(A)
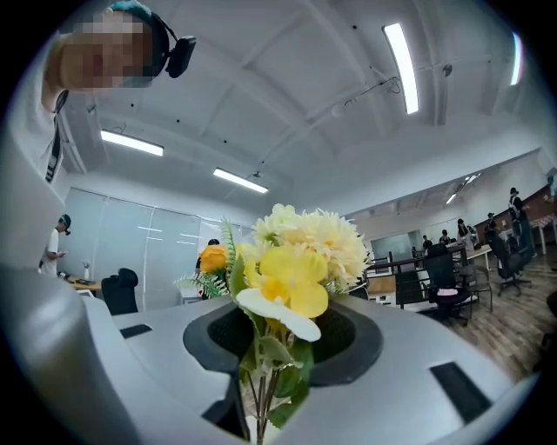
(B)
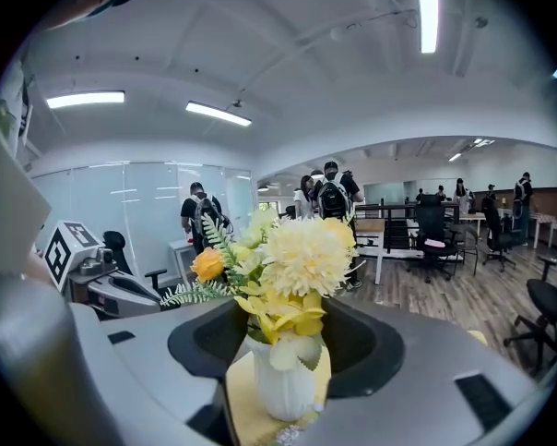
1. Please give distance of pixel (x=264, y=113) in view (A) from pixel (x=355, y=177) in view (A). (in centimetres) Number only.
261
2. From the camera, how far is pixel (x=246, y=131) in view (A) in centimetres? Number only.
260
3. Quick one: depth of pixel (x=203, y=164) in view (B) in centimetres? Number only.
324
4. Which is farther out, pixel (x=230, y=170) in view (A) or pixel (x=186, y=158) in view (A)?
pixel (x=230, y=170) in view (A)
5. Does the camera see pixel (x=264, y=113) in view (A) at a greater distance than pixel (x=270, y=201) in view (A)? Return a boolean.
false
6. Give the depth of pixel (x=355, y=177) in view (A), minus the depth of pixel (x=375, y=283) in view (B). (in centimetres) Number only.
135
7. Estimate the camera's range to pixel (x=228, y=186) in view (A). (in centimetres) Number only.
397
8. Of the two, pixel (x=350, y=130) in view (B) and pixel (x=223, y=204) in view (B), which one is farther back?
pixel (x=223, y=204) in view (B)
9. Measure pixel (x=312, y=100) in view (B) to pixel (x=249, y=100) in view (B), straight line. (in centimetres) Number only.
157
